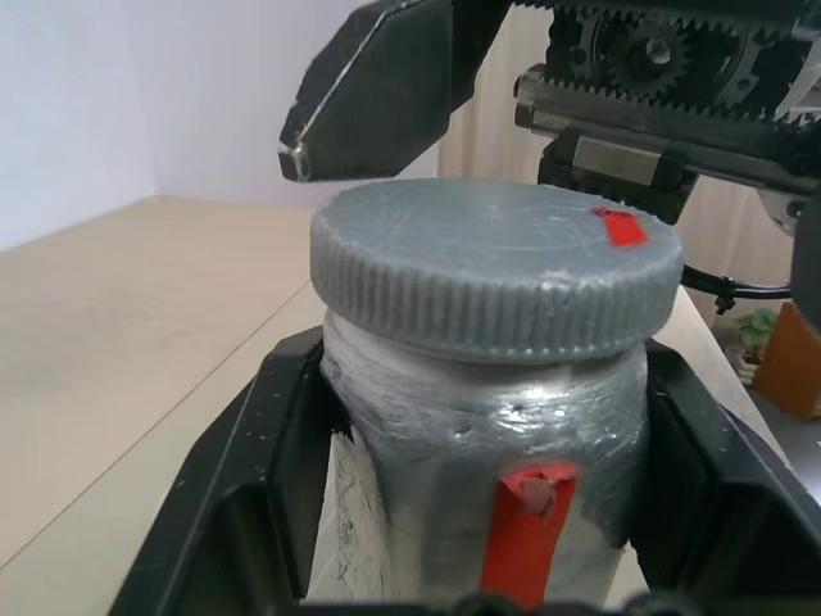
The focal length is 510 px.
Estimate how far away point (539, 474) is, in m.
0.061
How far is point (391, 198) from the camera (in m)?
0.080
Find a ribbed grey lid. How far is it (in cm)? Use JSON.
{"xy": [471, 270], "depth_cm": 5.6}
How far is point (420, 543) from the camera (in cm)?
7.1
